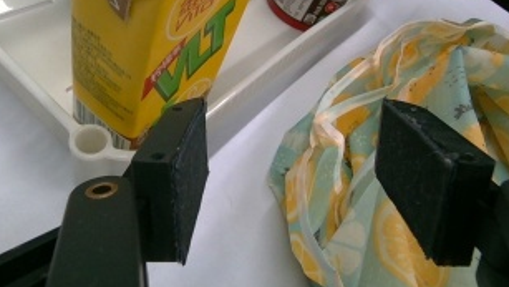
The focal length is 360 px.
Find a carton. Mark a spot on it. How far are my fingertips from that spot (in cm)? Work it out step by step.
Where the fingertips would meet: pixel (288, 127), depth ≈ 11.2 cm
Carton: pixel (153, 14), depth ≈ 11.5 cm
Forward = object depth - fingertip depth = 11.5 - 11.2 = 0.3 cm
Right of the fingertips ≈ -4.3 cm
Down from the fingertips ≈ -3.6 cm
Total distance = √(forward² + right² + down²) = √(0.3² + (-4.3)² + (-3.6)²) = 5.6 cm
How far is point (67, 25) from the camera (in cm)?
22.2
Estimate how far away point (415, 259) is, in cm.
16.3
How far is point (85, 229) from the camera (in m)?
0.06
